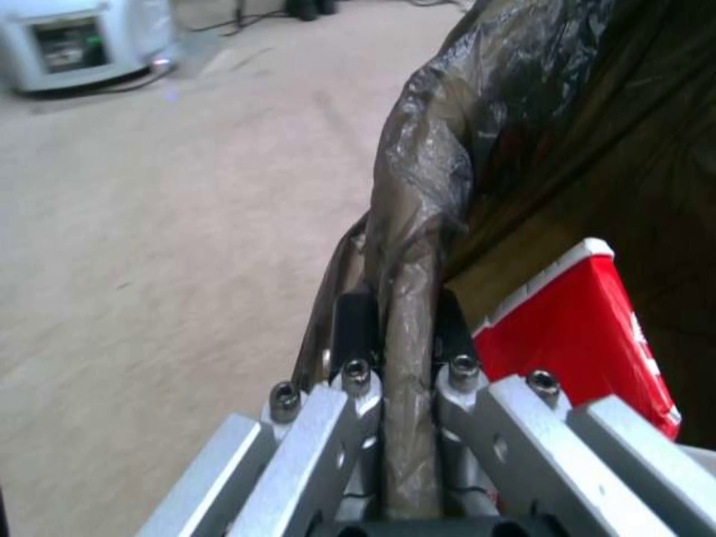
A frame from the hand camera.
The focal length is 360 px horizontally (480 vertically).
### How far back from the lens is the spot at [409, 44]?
around 1246 millimetres

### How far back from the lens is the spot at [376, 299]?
around 132 millimetres

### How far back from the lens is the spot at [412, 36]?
around 1295 millimetres

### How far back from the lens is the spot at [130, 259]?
around 574 millimetres

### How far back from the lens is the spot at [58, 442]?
around 394 millimetres

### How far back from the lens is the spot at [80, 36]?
around 903 millimetres

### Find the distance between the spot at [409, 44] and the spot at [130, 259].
around 1031 millimetres

